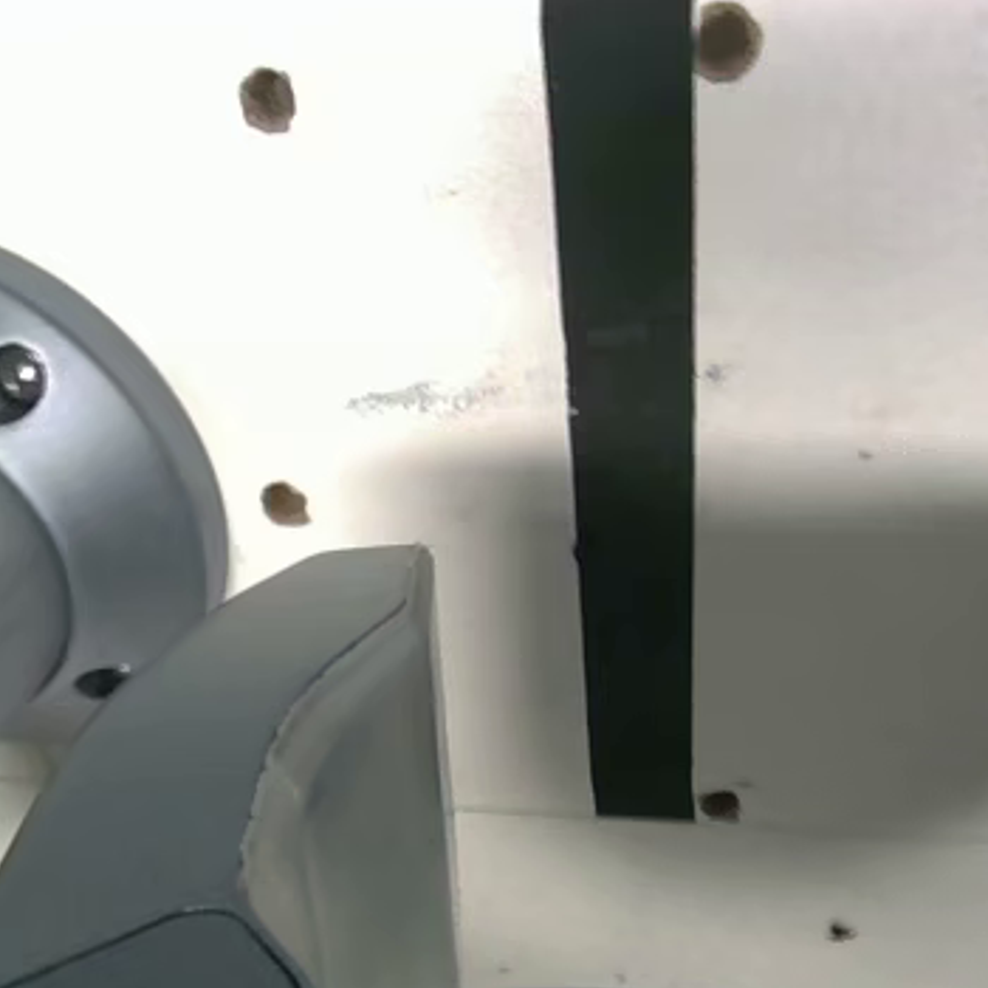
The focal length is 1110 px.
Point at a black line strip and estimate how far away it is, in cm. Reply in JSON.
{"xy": [613, 35], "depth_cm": 14.6}
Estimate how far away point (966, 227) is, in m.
0.150
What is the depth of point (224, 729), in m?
0.089
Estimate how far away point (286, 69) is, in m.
0.157
